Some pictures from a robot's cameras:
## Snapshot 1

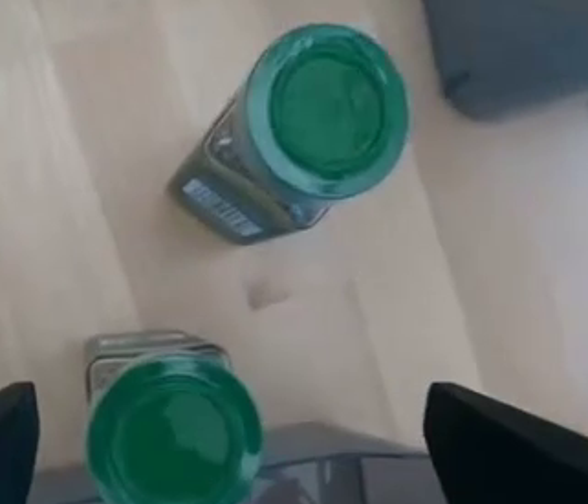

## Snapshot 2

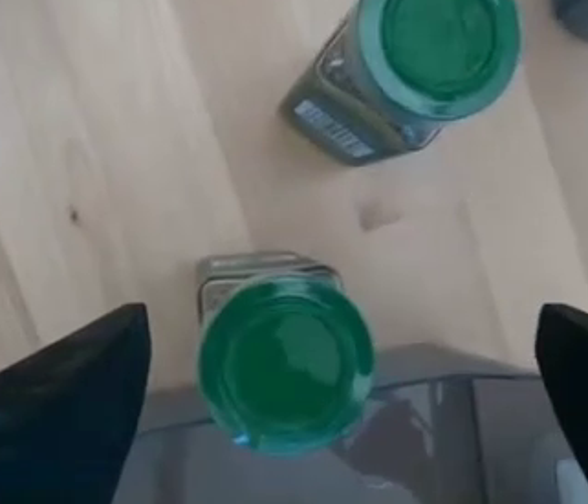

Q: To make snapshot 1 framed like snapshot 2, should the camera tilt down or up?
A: Down.
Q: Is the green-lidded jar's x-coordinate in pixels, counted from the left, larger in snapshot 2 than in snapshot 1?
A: Yes.
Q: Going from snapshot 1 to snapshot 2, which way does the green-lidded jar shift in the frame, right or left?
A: Right.
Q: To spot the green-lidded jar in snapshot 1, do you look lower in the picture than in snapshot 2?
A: Yes.
